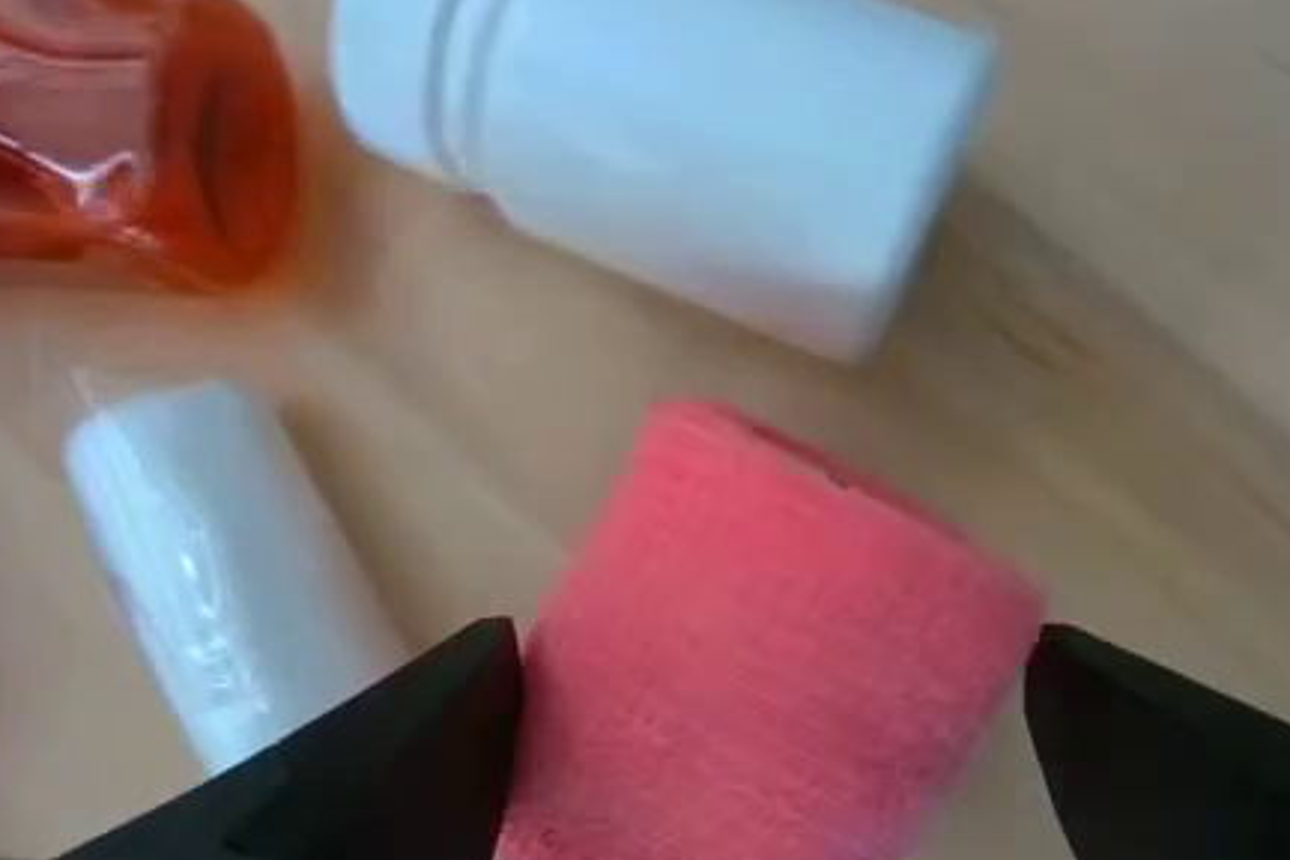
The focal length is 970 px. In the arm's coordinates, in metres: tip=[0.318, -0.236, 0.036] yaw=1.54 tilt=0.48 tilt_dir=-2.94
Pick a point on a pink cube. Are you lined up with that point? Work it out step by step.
Pink cube: at (768, 709)
Where the gripper would land: (778, 665)
Gap right in the picture ≈ -0.001 m
Gap up in the picture ≈ -0.003 m
Picture right, in the arm's axes = (cos(yaw), sin(yaw)) = (cos(1.54), sin(1.54)) = (0.031, 1.000)
Picture up, in the arm's axes = (-sin(yaw), cos(yaw)) = (-1.000, 0.031)
Move = gap right × picture right + gap up × picture up = -0.001 × (0.031, 1.000) + (-0.003) × (-1.000, 0.031) = (0.003, -0.001) m
New position = tip + move = (0.318, -0.236) + (0.003, -0.001) = (0.321, -0.237) m
Distance to move = √(0.003² + (-0.001)²) = 0.003 m
Lined up (within 0.02 m)? 0.003 < 0.02, so yes
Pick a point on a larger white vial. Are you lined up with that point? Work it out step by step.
Larger white vial: at (655, 114)
Where the gripper would land: (778, 665)
Gap right in the picture ≈ -0.015 m
Gap up in the picture ≈ 0.069 m
Picture right, in the arm's axes = (cos(yaw), sin(yaw)) = (cos(1.54), sin(1.54)) = (0.031, 1.000)
Picture up, in the arm's axes = (-sin(yaw), cos(yaw)) = (-1.000, 0.031)
Move = gap right × picture right + gap up × picture up = -0.015 × (0.031, 1.000) + 0.069 × (-1.000, 0.031) = (-0.069, -0.013) m
New position = tip + move = (0.318, -0.236) + (-0.069, -0.013) = (0.249, -0.249) m
Distance to move = √((-0.069)² + (-0.013)²) = 0.070 m
Lined up (within 0.02 m)? 0.070 ≥ 0.02, so no
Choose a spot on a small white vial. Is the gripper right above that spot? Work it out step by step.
Small white vial: at (216, 559)
Where the gripper would land: (778, 665)
Gap right in the picture ≈ -0.087 m
Gap up in the picture ≈ 0.013 m
Picture right, in the arm's axes = (cos(yaw), sin(yaw)) = (cos(1.54), sin(1.54)) = (0.031, 1.000)
Picture up, in the arm's axes = (-sin(yaw), cos(yaw)) = (-1.000, 0.031)
Move = gap right × picture right + gap up × picture up = -0.087 × (0.031, 1.000) + 0.013 × (-1.000, 0.031) = (-0.016, -0.087) m
New position = tip + move = (0.318, -0.236) + (-0.016, -0.087) = (0.302, -0.323) m
Distance to move = √((-0.016)² + (-0.087)²) = 0.088 m
Lined up (within 0.02 m)? 0.088 ≥ 0.02, so no
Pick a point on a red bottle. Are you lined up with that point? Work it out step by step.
Red bottle: at (10, 114)
Where the gripper would land: (778, 665)
Gap right in the picture ≈ -0.114 m
Gap up in the picture ≈ 0.080 m
Picture right, in the arm's axes = (cos(yaw), sin(yaw)) = (cos(1.54), sin(1.54)) = (0.031, 1.000)
Picture up, in the arm's axes = (-sin(yaw), cos(yaw)) = (-1.000, 0.031)
Move = gap right × picture right + gap up × picture up = -0.114 × (0.031, 1.000) + 0.080 × (-1.000, 0.031) = (-0.084, -0.112) m
New position = tip + move = (0.318, -0.236) + (-0.084, -0.112) = (0.234, -0.348) m
Distance to move = √((-0.084)² + (-0.112)²) = 0.140 m
Lined up (within 0.02 m)? 0.140 ≥ 0.02, so no
